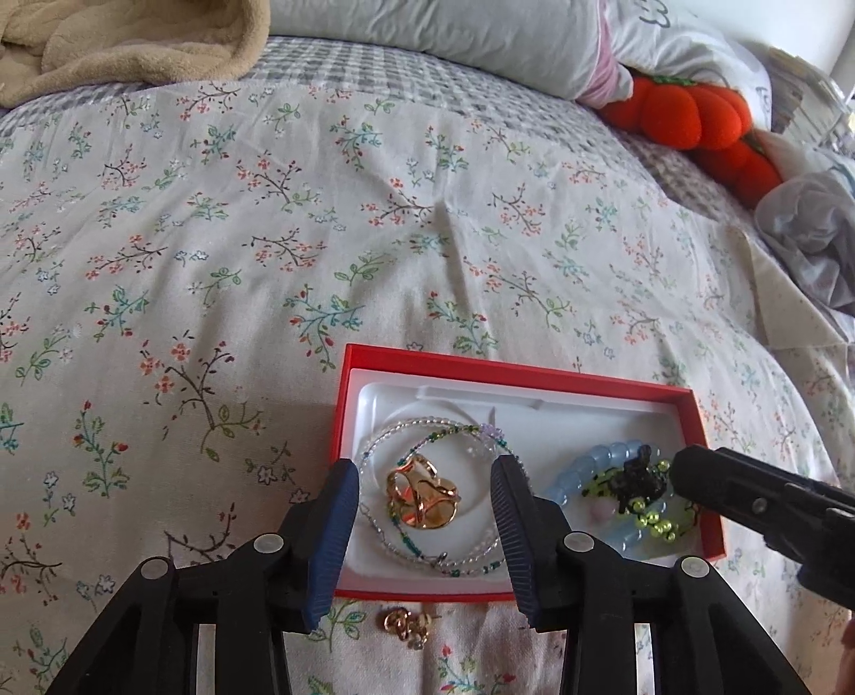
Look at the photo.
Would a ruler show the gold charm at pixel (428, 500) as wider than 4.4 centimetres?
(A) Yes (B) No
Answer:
(B)
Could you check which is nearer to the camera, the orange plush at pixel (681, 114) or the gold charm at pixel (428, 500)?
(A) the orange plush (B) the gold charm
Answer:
(B)
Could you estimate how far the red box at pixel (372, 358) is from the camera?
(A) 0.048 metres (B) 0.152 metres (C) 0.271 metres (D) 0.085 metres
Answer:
(B)
